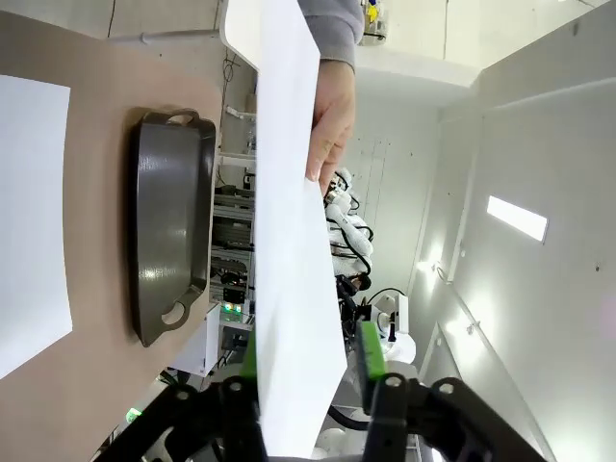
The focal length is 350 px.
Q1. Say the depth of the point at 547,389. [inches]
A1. Approximately 66.5 in

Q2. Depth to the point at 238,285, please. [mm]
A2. Approximately 2388 mm

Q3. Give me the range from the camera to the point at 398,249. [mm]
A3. Approximately 5128 mm

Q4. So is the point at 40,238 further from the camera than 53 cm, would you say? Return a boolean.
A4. False

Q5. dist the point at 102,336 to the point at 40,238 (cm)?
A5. Approximately 20.3 cm

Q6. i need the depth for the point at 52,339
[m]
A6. Approximately 0.336 m

